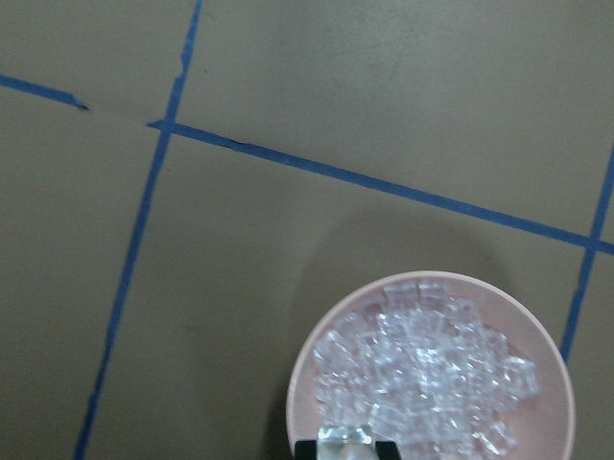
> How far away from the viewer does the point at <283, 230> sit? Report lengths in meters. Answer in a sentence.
The range from the camera to the point at <283, 230> is 0.408 m.
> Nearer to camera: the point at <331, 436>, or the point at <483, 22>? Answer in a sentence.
Of the point at <331, 436> and the point at <483, 22>, the one in front from the camera's view is the point at <331, 436>.
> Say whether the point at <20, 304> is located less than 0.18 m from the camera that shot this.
no
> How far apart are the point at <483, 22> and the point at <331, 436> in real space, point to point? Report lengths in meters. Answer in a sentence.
Measured point to point, the point at <483, 22> and the point at <331, 436> are 0.393 m apart.
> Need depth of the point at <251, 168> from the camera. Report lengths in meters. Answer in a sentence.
From the lens, the point at <251, 168> is about 0.408 m away.
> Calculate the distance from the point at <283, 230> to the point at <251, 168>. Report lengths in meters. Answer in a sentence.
Going straight from the point at <283, 230> to the point at <251, 168> covers 0.064 m.
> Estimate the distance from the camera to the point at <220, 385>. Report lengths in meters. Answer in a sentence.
The camera's distance to the point at <220, 385> comes out to 0.407 m.
